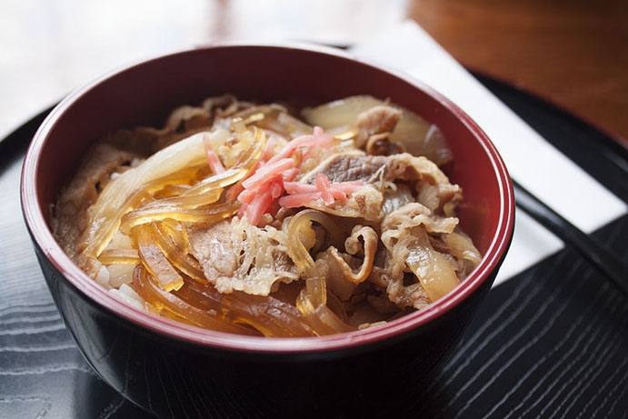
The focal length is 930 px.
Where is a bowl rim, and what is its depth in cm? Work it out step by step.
Position in the image: (234, 339)
Edges: (24, 215), (507, 244)
Apparent span = √((507 − 24)² + (244 − 215)²) = 484 px
Real span ≈ 13.7 cm
Depth = focal length × real span / apparent span = 930 × 13.7 / 484 = 26.3 cm
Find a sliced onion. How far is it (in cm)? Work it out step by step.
Position in the image: (134, 189)
Edges: (81, 240), (204, 134)
Apparent span = √((204 − 81)² + (240 − 134)²) = 162 px
Real span ≈ 5.5 cm
Depth = focal length × real span / apparent span = 930 × 5.5 / 162 = 31.6 cm
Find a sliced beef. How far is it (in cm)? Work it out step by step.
Position in the image: (84, 199)
Edges: (65, 252), (105, 143)
Apparent span = √((105 − 65)² + (252 − 143)²) = 116 px
Real span ≈ 4.0 cm
Depth = focal length × real span / apparent span = 930 × 4.0 / 116 = 32.1 cm
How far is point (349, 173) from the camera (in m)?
0.320
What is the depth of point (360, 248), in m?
0.300
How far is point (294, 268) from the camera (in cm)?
28.8
